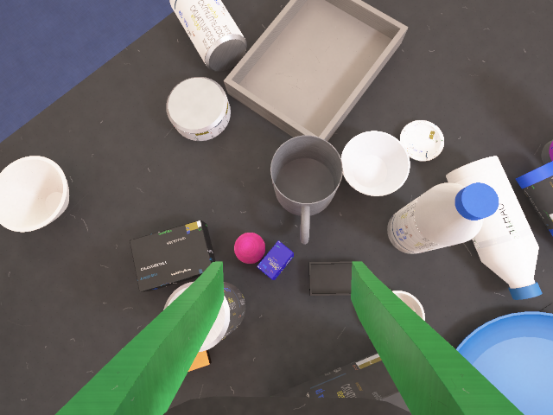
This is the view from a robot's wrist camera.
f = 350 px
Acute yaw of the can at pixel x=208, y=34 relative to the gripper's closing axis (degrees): 61
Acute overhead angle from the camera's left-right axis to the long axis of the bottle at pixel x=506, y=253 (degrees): 74
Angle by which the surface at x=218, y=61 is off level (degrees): 90
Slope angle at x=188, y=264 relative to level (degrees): 0
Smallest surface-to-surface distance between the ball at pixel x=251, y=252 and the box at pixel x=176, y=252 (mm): 30
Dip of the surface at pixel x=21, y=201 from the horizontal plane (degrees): 58
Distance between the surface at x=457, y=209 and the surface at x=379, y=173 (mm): 184
